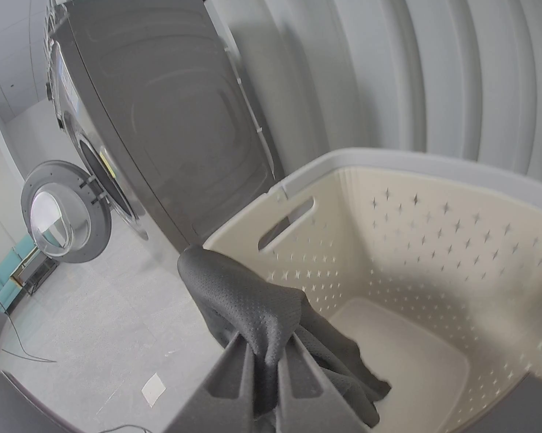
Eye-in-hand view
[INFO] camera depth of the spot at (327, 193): 28.2 cm
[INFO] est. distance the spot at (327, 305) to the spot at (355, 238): 15.9 cm
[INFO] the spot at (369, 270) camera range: 35.0 cm
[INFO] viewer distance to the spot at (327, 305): 37.5 cm
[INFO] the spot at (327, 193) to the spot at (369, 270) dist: 19.4 cm
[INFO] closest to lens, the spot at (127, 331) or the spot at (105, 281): the spot at (127, 331)
